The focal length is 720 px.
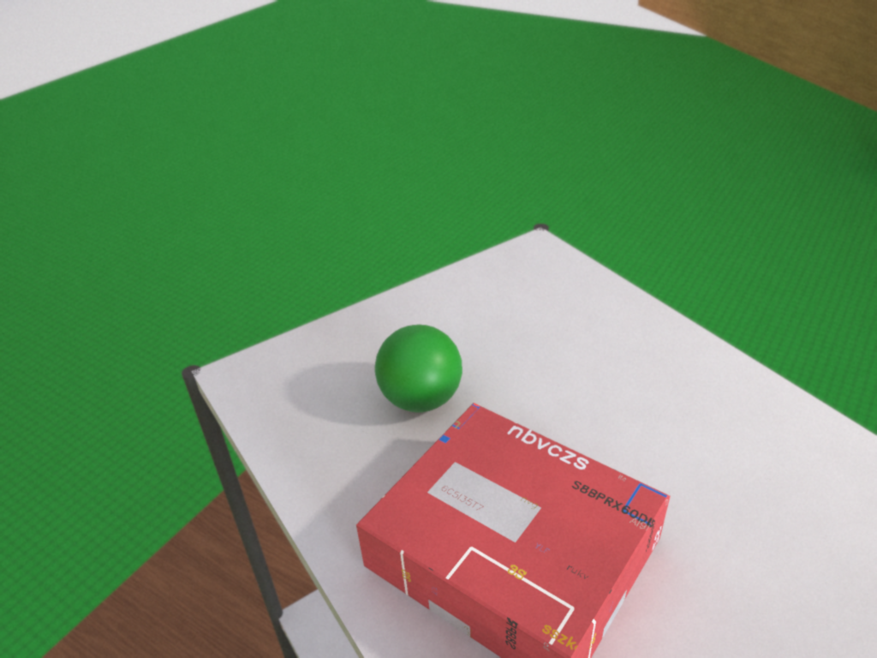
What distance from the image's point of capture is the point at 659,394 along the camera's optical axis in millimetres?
333

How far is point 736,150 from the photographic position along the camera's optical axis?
3.264 m

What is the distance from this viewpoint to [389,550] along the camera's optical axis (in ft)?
0.810

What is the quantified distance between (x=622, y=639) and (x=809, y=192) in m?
3.132

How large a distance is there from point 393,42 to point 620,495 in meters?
4.907

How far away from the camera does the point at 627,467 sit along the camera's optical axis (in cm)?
30.0

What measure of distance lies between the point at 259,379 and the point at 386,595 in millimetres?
137

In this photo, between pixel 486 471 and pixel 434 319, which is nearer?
pixel 486 471

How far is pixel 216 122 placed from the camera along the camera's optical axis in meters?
3.797

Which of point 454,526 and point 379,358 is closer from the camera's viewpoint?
point 454,526

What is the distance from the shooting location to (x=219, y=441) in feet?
1.275

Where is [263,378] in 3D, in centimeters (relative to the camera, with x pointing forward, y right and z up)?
(35.4, -8.7, -2.4)

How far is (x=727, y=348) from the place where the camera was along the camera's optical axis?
35.6 centimetres

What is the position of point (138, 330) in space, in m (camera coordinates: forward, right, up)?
(2.411, -1.011, -0.004)

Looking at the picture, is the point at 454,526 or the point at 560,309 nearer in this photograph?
the point at 454,526

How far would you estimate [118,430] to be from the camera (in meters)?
2.046

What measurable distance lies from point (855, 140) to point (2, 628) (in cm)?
367.9
